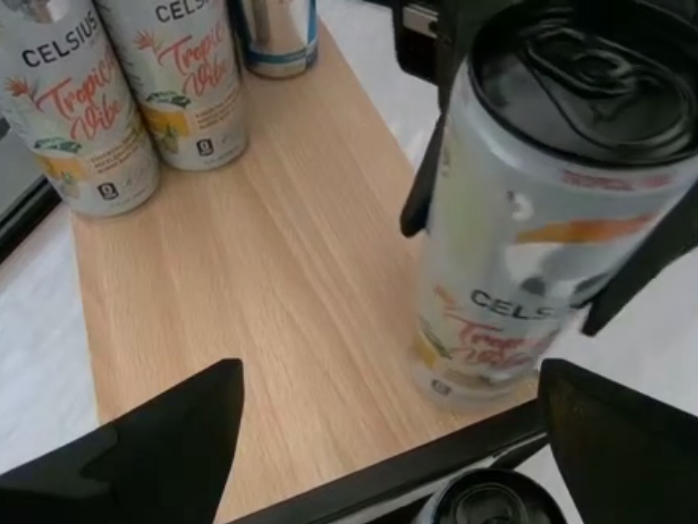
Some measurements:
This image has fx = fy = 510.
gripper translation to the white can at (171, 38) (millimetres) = left 85, then up 83, then forward 154
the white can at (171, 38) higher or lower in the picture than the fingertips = higher
